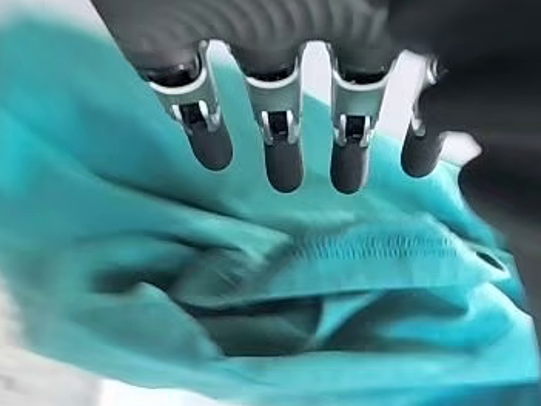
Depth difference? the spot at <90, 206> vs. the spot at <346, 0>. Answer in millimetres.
The spot at <90, 206> is 164 mm farther back.
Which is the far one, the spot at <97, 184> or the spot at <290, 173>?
The spot at <97, 184> is the farther one.
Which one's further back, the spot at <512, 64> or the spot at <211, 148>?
Looks like the spot at <211, 148>.
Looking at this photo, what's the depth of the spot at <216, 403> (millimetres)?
Estimated at 346 mm.
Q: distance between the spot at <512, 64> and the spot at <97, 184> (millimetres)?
Around 212 mm.
